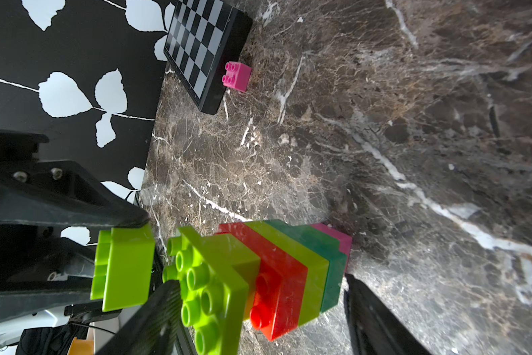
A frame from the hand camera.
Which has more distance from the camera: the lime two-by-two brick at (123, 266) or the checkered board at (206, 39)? The more distant is the checkered board.
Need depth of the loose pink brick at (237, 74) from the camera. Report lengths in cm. Looks like 29.7 cm.
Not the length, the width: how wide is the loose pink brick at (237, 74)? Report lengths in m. 0.036 m wide.
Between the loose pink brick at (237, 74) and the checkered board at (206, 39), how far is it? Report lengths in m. Approximately 0.107 m.
